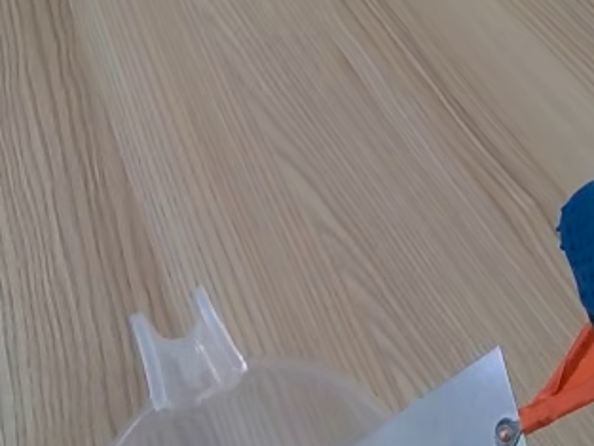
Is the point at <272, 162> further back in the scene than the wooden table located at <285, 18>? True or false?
False
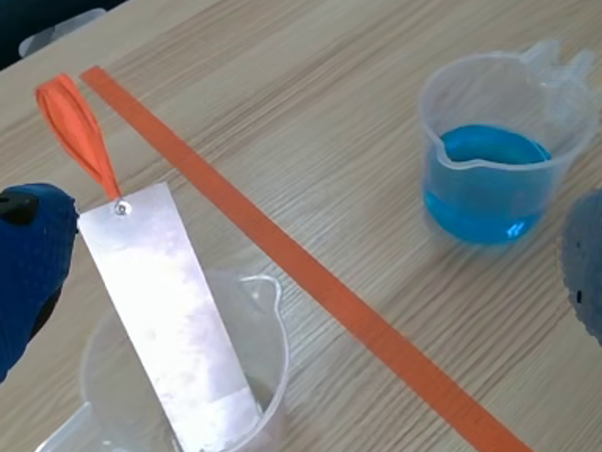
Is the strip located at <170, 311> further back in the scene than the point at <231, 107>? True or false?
False
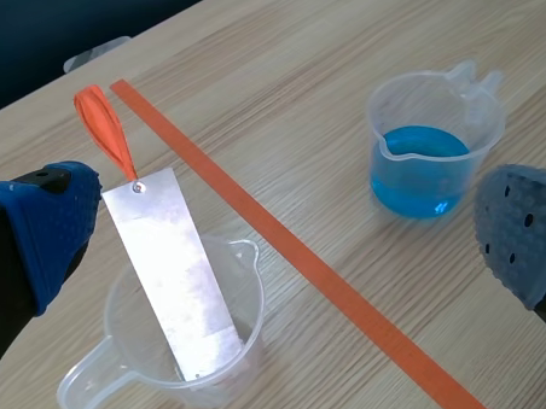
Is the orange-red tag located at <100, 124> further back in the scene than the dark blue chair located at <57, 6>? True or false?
False
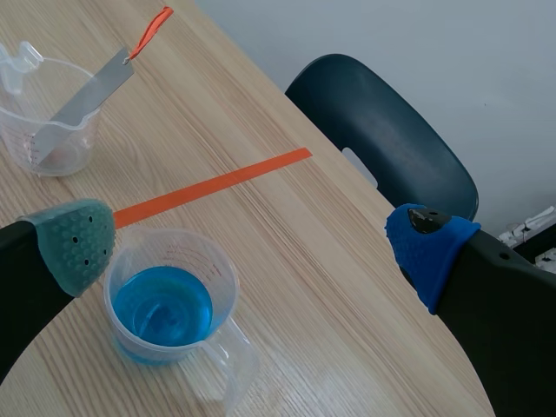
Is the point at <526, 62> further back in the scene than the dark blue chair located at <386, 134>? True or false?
True
